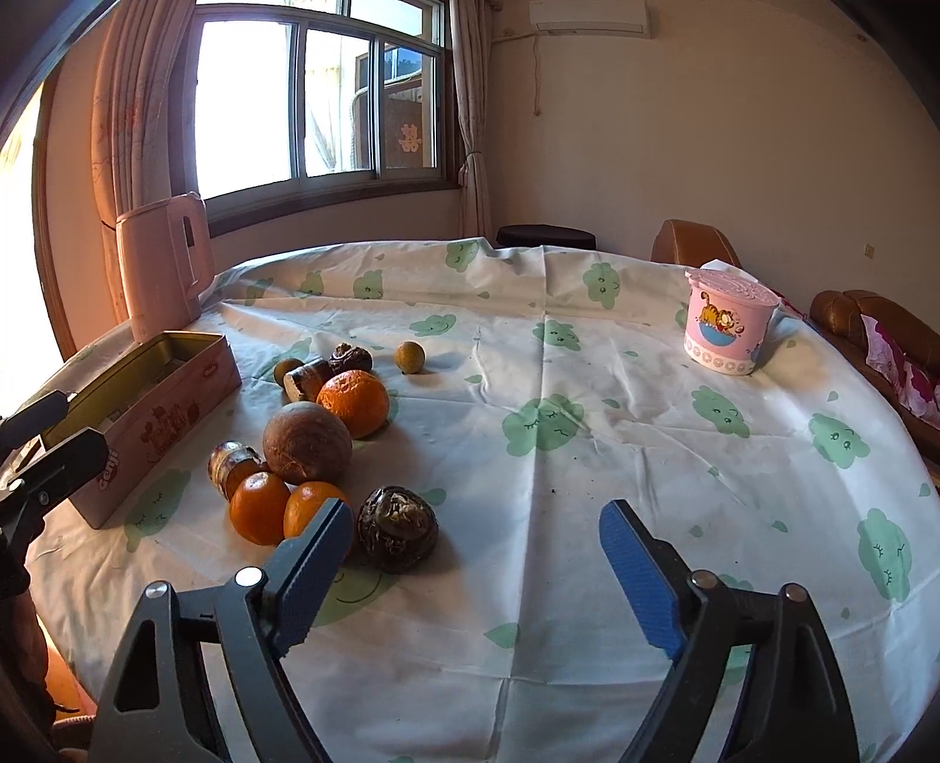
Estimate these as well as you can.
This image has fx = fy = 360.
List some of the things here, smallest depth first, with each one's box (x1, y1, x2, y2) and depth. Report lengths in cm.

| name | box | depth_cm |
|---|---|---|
| small orange fruit | [283, 481, 349, 538] | 14.0 |
| dried shiitake mushroom | [357, 486, 439, 574] | 14.1 |
| small orange fruit | [229, 472, 291, 546] | 14.2 |
| brown round fruit | [263, 401, 352, 485] | 16.0 |
| small orange fruit | [317, 370, 390, 439] | 20.6 |
| brown ginger piece | [283, 357, 334, 403] | 22.6 |
| brown round fruit | [273, 358, 304, 389] | 25.8 |
| pink plastic cup | [684, 269, 780, 375] | 25.9 |
| dried shiitake mushroom | [328, 343, 373, 374] | 27.0 |
| brown round fruit | [394, 341, 425, 374] | 27.7 |
| brown leather chair | [651, 220, 741, 268] | 105.5 |
| black round stool | [496, 224, 597, 251] | 191.3 |

